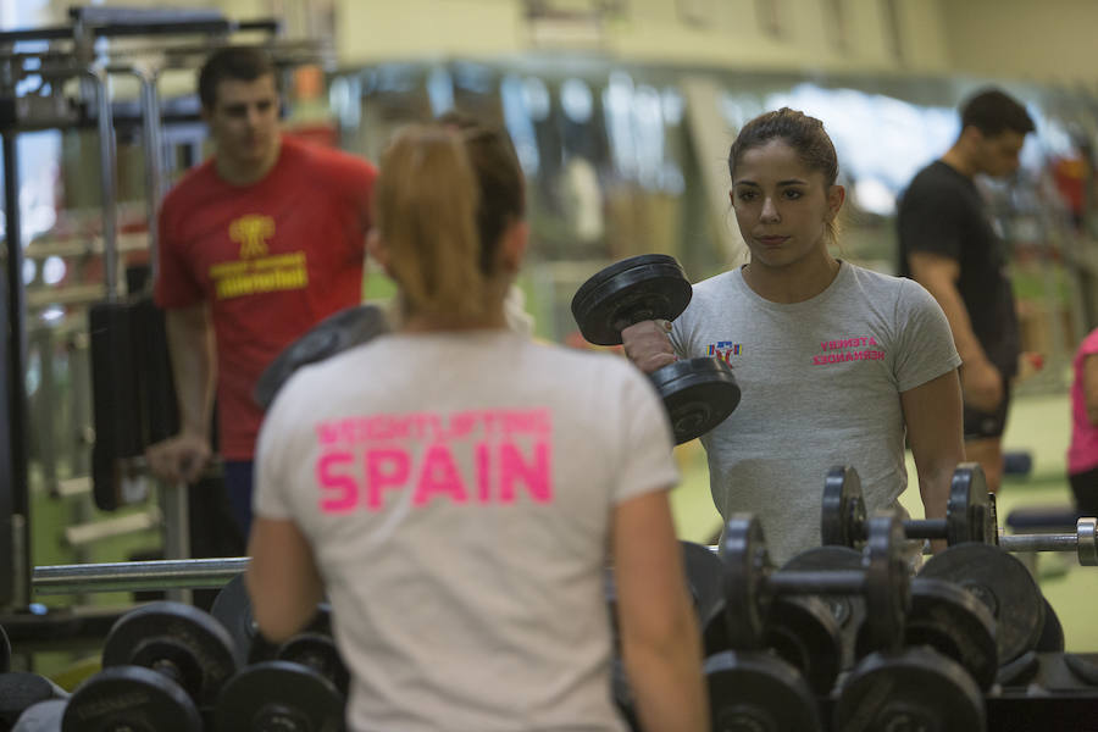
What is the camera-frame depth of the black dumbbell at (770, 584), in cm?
344.3
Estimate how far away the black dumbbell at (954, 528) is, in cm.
418.4
